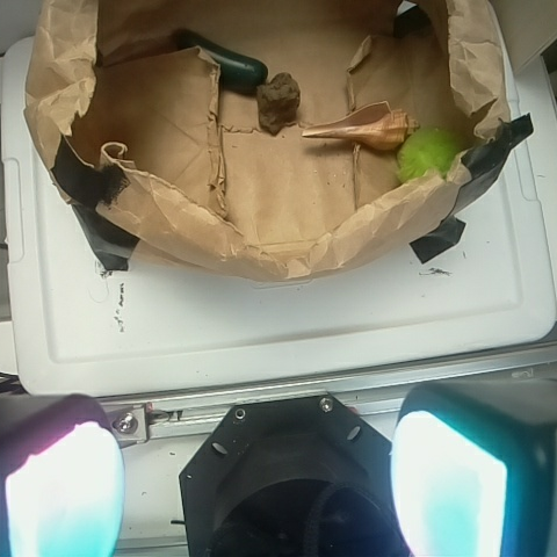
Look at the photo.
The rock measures 30 millimeters across.
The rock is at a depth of 270 millimeters.
